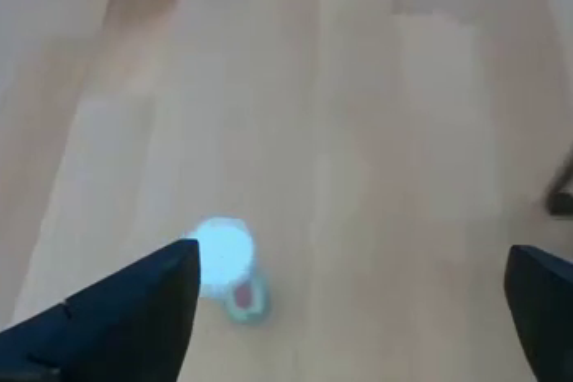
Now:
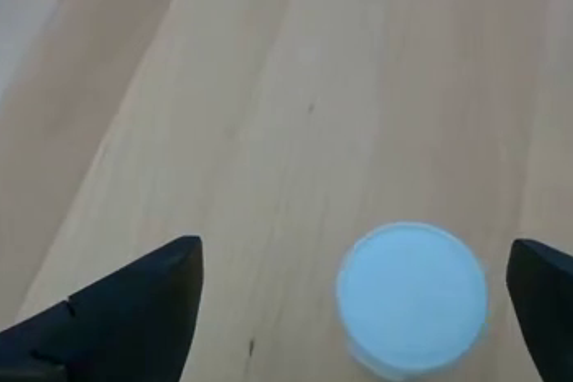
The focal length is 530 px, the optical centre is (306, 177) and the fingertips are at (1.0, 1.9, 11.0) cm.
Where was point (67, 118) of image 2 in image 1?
[14, 208]
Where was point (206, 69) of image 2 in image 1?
[109, 160]
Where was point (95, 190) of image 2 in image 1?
[44, 251]
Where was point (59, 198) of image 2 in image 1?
[20, 261]
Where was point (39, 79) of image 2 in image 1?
out of view
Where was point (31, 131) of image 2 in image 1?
out of view
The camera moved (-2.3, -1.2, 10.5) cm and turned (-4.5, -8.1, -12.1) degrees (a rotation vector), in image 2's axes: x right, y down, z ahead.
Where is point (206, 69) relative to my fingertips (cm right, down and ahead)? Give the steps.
Match in image 1: (109, 160)
Lens distortion: small, but the parallax is too slight for a reliable depth
Depth by eye: about 19.5 cm
Right of the camera = (x - centre x) * depth / focal length = (206 - 306) * 19.5 / 530 = -3.7 cm
Down from the camera = (y - centre y) * depth / focal length = (69 - 177) * 19.5 / 530 = -4.0 cm
Offset = (right, down, depth) - fingertips = (-3.7, -4.0, 19.5) - (1.0, 1.9, 11.0) = (-4.7, -5.9, 8.5) cm
Would closing now pinch that exact spot? no
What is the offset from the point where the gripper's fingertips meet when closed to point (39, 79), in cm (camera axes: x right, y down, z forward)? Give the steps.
Match in image 1: out of view, so can't triangulate
Depth by eye: about 20.1 cm
Right of the camera = (x - centre x) * depth / focal length = (39 - 306) * 20.1 / 530 = -10.1 cm
Down from the camera = (y - centre y) * depth / focal length = (79 - 177) * 20.1 / 530 = -3.7 cm
Offset = (right, down, depth) - fingertips = (-10.1, -3.7, 20.1) - (1.0, 1.9, 11.0) = (-11.1, -5.6, 9.1) cm
Would closing now pinch that exact spot? no
